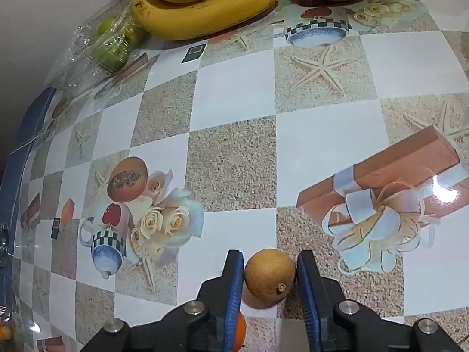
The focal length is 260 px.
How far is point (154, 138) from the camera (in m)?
0.20
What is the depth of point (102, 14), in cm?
29.4
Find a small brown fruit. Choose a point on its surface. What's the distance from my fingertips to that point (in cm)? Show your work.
Where the fingertips would meet: at (269, 263), depth: about 12.9 cm
Small brown fruit: at (269, 270), depth: about 11.8 cm
Forward = object depth - fingertip depth = 11.8 - 12.9 = -1.1 cm
Right of the fingertips: about 0.0 cm
Down from the fingertips: about 0.0 cm
Total distance = sqrt(forward^2 + right^2 + down^2) = sqrt((-1.1)^2 + 0.0^2 + 0.0^2) = 1.1 cm
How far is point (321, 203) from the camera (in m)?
0.14
